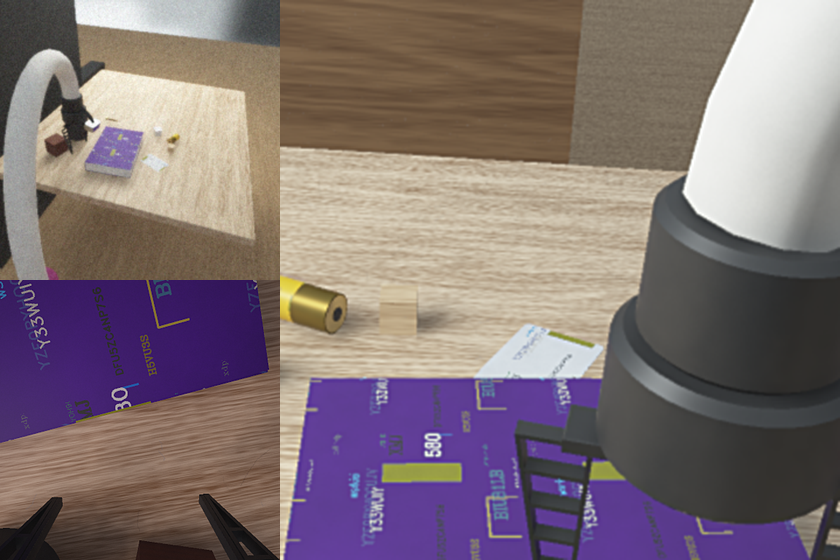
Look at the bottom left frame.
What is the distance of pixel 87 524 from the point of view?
14.3 cm

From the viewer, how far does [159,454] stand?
0.14 meters

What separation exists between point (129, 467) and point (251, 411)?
86 mm

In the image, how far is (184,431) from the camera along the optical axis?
0.13 meters

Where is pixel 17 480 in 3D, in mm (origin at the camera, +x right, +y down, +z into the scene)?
(-82, 41, 137)

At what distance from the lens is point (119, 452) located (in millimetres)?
134

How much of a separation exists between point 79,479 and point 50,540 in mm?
52

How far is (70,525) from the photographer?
0.14 meters

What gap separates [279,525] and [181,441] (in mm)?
96

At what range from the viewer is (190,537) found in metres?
0.15

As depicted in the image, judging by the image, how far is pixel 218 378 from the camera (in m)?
0.09

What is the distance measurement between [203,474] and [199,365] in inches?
3.10

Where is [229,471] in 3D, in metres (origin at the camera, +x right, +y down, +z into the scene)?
(0.061, 0.035, 0.138)

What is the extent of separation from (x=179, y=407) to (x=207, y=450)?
0.115ft

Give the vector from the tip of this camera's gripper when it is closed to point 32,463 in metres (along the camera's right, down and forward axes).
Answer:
(-0.066, -0.015, 0.024)

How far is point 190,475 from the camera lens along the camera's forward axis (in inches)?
5.42

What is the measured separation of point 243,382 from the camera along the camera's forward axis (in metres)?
0.13

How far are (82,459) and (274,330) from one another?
0.466ft

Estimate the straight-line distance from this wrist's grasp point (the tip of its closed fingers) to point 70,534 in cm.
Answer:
6.7

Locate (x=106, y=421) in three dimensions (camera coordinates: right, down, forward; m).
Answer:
(-0.021, 0.001, 0.130)
